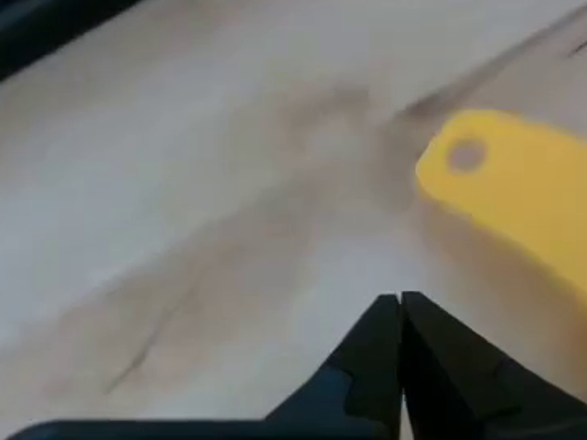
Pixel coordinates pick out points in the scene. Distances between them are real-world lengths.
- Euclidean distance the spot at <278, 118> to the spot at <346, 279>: 6.1 centimetres
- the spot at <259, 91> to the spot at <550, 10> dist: 10.5 centimetres
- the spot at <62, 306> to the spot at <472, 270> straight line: 13.6 centimetres
